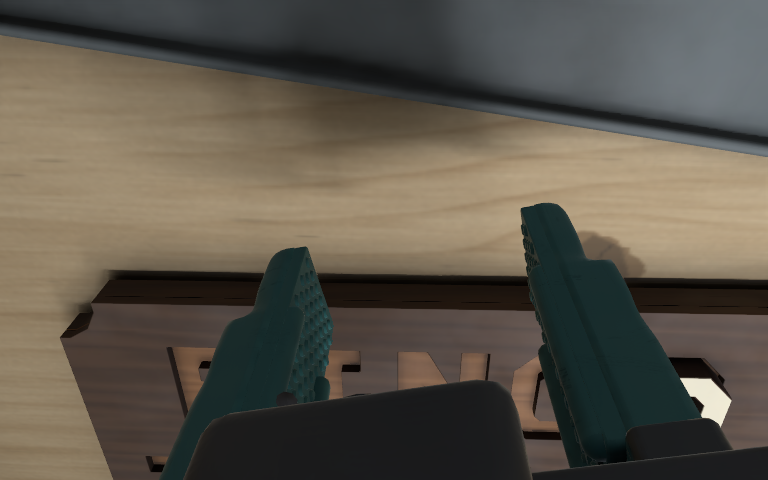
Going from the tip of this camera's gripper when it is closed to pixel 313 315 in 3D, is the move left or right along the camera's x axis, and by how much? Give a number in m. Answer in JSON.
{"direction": "left", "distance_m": 0.028}

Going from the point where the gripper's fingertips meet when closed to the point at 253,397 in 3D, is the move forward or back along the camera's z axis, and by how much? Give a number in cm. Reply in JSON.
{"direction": "back", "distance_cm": 5.0}

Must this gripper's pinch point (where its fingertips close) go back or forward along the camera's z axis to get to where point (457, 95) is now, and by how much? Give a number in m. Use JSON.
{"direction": "forward", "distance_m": 0.031}

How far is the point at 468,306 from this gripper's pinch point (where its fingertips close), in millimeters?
73

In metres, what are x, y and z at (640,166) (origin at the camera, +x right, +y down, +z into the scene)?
(0.094, -0.027, 0.212)

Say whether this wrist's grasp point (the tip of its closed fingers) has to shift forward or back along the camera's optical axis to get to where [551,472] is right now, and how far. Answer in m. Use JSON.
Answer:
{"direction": "back", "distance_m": 0.089}

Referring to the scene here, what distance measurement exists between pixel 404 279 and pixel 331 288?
0.101 ft

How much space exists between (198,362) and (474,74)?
0.540 feet

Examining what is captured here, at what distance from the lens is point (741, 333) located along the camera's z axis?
0.223 meters

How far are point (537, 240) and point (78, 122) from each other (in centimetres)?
17.3

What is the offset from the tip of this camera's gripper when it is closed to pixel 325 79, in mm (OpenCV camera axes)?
(-29, -60, 29)

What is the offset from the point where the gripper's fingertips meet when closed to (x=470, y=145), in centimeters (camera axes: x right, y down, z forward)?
(2.1, -4.3, 5.3)

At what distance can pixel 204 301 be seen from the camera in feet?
0.752

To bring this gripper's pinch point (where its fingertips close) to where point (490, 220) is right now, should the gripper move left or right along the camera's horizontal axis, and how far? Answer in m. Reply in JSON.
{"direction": "right", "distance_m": 0.032}

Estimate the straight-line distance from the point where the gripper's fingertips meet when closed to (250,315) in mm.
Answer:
50

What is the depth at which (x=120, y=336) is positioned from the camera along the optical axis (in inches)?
9.35

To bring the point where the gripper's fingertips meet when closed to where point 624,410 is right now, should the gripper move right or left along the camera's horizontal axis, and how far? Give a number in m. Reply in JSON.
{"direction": "right", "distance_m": 0.026}

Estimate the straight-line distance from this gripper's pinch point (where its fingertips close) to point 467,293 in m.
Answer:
0.079

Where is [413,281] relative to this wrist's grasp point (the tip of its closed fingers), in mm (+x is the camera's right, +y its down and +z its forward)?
(2, 9, 84)

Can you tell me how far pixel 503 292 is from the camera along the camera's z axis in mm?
233
